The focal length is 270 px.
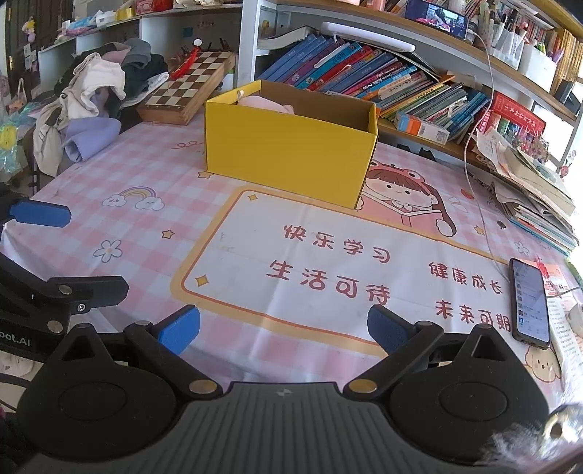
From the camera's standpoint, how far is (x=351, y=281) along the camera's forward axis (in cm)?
28.7

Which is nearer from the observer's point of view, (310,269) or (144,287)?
(144,287)

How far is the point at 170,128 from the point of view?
53.6cm

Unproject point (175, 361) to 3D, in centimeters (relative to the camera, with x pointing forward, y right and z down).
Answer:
(6.5, -2.9, 3.2)

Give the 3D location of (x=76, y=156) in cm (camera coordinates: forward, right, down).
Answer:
(40.9, -40.8, -17.2)

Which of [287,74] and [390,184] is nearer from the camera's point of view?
[390,184]

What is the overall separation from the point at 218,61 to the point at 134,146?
33.2cm

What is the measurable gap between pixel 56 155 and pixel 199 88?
0.411 m

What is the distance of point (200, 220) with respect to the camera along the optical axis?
330mm

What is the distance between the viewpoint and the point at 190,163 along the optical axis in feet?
1.410

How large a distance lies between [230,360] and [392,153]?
55.1cm

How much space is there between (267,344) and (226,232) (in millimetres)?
147

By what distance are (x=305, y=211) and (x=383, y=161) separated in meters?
0.275

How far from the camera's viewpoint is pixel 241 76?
0.595 m

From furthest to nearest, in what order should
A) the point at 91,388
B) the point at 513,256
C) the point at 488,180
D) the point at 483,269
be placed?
the point at 488,180
the point at 513,256
the point at 483,269
the point at 91,388

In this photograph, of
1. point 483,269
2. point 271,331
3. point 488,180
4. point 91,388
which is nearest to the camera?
point 91,388

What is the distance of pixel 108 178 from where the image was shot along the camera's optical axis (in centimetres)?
38.1

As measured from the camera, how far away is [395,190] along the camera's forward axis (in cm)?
44.2

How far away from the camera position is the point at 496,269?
326mm

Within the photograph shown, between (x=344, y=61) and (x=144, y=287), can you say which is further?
(x=344, y=61)

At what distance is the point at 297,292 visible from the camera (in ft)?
0.881

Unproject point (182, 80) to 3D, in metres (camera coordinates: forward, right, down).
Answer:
(0.561, -0.246, -0.404)

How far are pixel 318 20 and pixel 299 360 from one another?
35.79 inches
